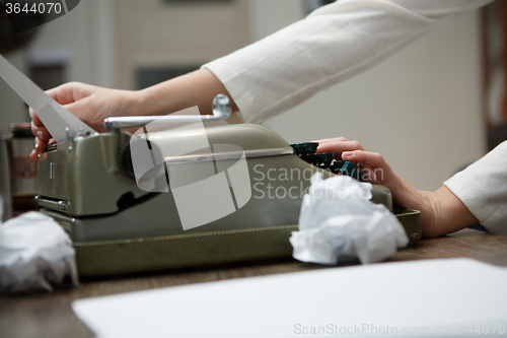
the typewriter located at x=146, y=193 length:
327 millimetres
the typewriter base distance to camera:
512 millimetres
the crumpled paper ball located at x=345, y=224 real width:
89 millimetres
